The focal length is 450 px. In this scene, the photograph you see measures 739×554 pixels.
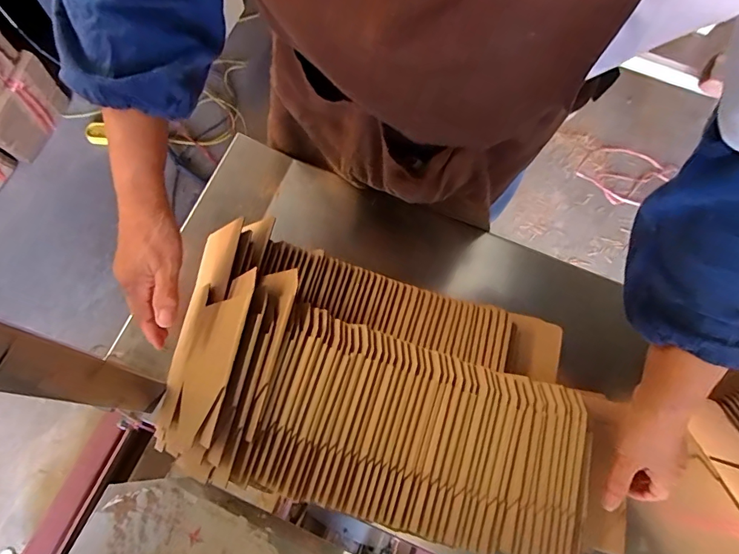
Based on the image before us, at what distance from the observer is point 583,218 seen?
150.2 centimetres

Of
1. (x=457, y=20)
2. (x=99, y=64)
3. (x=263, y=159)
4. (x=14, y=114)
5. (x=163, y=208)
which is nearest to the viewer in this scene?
(x=457, y=20)

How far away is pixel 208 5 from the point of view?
38.2 cm

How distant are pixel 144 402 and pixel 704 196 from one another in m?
0.56

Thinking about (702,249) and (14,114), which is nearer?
(702,249)

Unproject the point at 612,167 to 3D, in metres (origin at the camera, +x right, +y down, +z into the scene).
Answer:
(0.817, -0.365, 1.575)

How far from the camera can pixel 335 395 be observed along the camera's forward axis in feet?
1.31

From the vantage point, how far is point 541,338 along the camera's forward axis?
559mm

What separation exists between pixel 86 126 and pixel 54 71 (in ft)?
0.51

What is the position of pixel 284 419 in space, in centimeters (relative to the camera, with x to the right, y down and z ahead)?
(-7.6, 12.6, 38.4)

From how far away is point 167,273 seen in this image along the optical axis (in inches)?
16.13

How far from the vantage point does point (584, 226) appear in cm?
149.3

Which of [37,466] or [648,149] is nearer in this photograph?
[37,466]

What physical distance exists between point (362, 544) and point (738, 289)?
78.8 cm

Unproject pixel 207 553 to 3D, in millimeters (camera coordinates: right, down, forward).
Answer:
(-184, 313, 481)

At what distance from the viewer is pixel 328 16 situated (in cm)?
25.8

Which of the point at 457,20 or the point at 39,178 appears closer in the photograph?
the point at 457,20

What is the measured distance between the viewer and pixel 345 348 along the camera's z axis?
0.42 m

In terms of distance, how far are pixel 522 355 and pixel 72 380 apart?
1.667 ft

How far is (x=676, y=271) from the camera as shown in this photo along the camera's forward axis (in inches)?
15.30

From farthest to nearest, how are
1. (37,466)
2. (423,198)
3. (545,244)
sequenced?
(545,244)
(37,466)
(423,198)

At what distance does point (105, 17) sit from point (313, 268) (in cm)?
28.7

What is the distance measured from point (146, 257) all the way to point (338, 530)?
701mm
